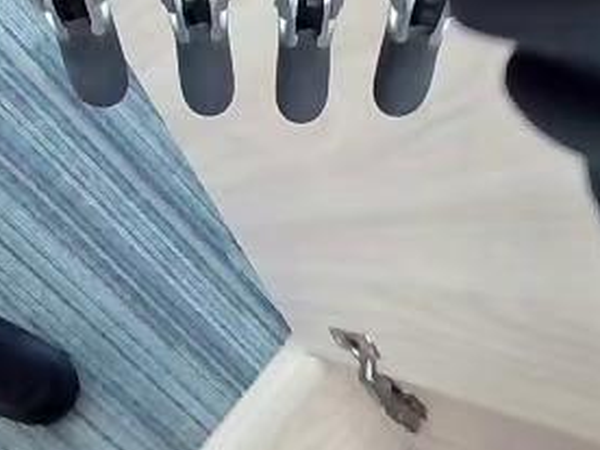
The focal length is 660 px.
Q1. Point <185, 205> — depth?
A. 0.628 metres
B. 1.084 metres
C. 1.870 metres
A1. A.

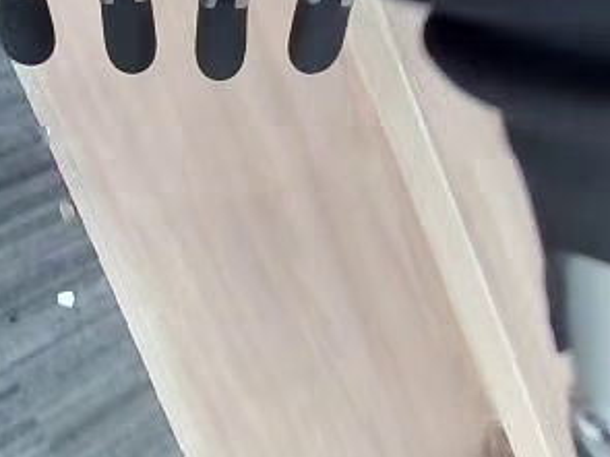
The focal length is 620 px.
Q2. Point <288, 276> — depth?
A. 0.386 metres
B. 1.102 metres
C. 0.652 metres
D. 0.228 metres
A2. C.

